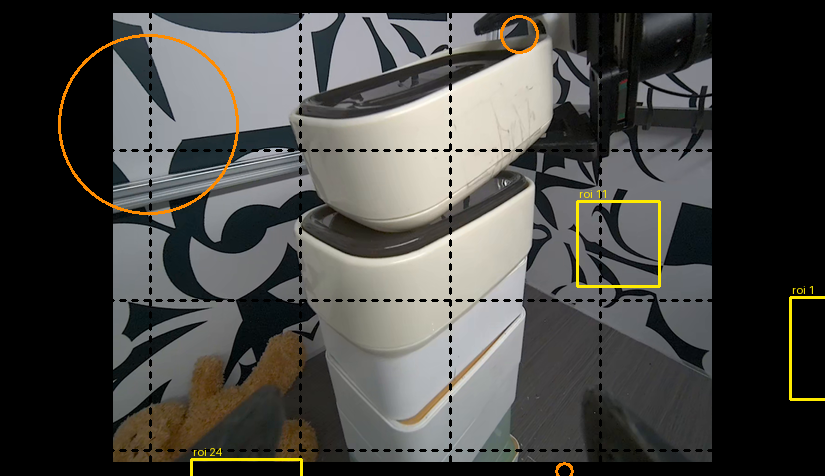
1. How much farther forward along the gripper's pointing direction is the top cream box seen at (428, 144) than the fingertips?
10.1 centimeters
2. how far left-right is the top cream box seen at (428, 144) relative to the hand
0.2 centimeters right
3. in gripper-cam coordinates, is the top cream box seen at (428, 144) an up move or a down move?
up
